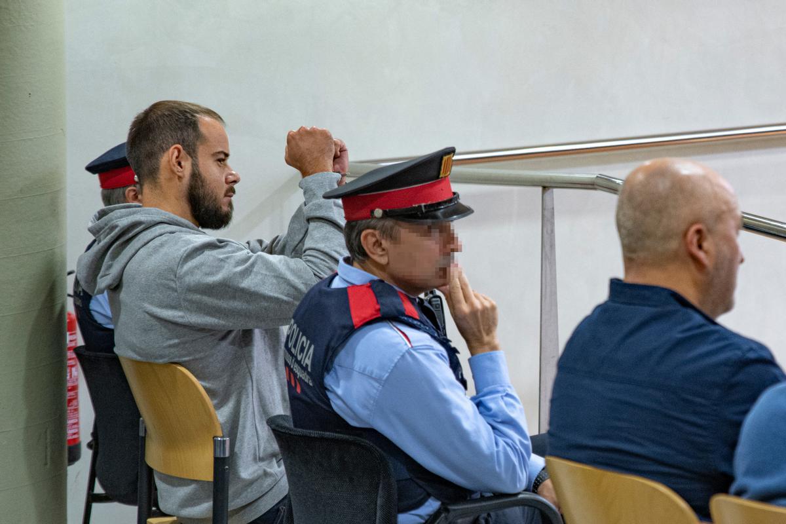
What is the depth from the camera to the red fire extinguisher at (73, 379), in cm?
590.6
